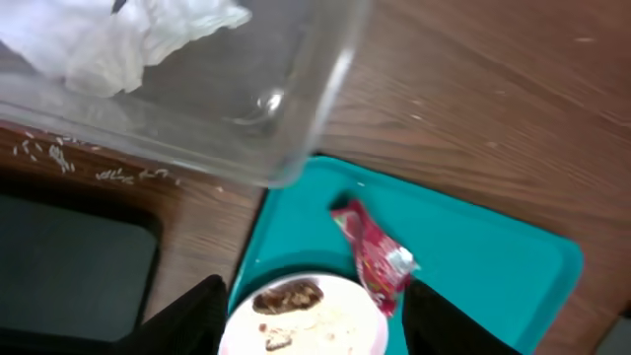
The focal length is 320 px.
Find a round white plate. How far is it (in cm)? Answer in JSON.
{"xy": [330, 318], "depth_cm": 35.8}
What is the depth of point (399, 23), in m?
0.28
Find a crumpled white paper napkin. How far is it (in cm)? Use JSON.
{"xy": [108, 39], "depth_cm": 23.0}
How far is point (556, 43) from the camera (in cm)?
31.9
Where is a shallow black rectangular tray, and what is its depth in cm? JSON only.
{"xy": [70, 267], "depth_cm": 29.2}
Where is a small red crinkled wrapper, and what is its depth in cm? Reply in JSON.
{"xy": [375, 250], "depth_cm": 33.7}
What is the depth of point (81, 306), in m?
0.30
